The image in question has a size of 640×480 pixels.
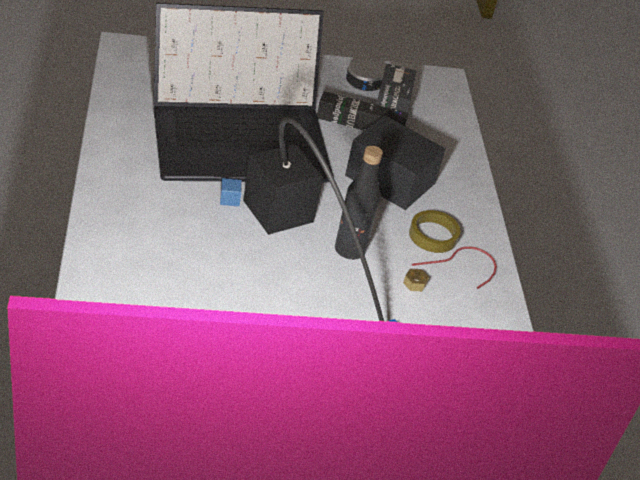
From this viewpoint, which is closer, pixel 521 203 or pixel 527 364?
pixel 527 364

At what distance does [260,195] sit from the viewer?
199.0 centimetres

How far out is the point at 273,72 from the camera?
224.7 centimetres

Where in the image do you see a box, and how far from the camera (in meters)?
[396,87], 2.295 meters

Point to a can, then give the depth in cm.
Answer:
(365,75), 238.1 cm

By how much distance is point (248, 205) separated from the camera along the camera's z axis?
6.715ft

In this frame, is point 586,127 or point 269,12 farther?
point 586,127

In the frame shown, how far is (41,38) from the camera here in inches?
139.43

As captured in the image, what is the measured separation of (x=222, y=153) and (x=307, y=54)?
291 millimetres

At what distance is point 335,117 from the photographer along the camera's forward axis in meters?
2.283

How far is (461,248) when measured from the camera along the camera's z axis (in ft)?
6.748

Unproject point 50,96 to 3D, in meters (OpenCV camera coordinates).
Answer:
(-0.826, -0.440, 3.325)

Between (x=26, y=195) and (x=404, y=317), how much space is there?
1.464m

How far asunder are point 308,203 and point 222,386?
63.0 cm

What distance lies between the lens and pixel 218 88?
7.333ft

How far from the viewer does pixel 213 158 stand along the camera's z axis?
212.6 cm

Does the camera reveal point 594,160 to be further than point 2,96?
Yes

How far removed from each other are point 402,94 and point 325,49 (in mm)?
1529

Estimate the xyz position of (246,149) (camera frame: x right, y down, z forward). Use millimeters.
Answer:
(-146, -180, 2163)
